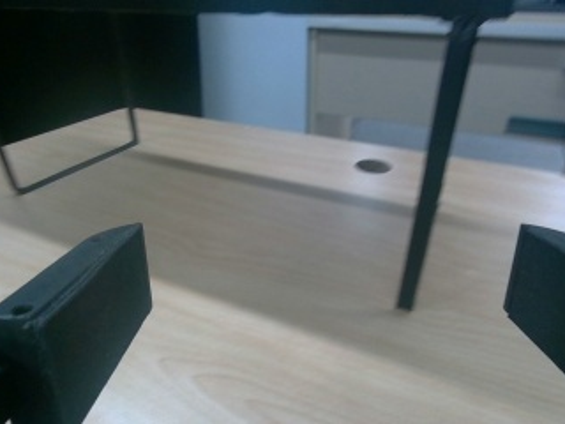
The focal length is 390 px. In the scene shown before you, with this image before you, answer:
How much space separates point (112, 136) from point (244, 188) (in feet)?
1.331

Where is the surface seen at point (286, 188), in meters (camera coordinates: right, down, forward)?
(0.007, -0.039, 0.625)

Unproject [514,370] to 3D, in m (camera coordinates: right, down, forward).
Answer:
(0.196, 0.134, 0.317)

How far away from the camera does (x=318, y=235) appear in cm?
50.4

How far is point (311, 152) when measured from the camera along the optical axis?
0.758 m

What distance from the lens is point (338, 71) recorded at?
1.768m

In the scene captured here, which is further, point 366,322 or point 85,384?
point 366,322

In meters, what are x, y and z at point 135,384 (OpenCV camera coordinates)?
(-0.120, 0.141, 0.316)

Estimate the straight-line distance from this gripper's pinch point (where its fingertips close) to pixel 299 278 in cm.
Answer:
32.4

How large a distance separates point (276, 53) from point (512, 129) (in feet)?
3.546

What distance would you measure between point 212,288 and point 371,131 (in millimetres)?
1676

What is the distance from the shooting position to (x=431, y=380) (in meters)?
0.311

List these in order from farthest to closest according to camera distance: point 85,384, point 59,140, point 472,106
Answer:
1. point 472,106
2. point 59,140
3. point 85,384

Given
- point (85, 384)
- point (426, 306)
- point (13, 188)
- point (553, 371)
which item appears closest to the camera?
point (85, 384)

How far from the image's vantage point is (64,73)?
3.444 feet

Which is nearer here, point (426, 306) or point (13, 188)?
point (426, 306)

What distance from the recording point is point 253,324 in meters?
0.371

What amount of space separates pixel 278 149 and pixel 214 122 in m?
0.240

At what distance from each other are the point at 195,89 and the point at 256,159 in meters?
1.101

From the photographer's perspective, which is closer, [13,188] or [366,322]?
[366,322]

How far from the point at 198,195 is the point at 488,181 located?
1.600 feet

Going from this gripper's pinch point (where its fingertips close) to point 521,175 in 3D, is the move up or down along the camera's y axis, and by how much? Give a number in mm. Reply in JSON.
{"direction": "up", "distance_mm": 71}

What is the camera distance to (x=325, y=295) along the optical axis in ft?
1.324

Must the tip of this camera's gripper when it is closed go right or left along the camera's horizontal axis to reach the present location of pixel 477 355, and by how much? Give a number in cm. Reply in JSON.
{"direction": "right", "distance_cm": 16.0}

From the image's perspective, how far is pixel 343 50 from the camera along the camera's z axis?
1.712 metres

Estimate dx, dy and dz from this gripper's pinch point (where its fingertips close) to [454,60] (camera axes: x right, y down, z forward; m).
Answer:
(0.110, -0.113, 0.155)

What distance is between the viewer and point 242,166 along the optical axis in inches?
27.63
